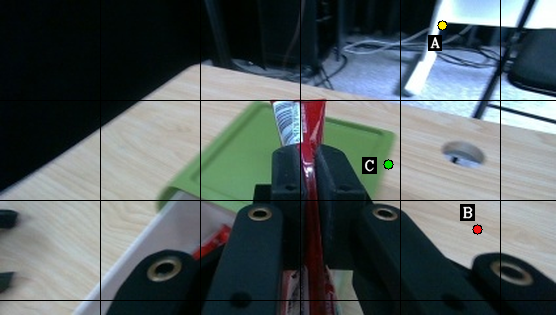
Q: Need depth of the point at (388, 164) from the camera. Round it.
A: 15 inches.
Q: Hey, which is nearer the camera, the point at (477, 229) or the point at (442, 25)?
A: The point at (477, 229) is nearer the lens.
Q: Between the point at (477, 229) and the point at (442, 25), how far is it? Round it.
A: I get 70 inches.
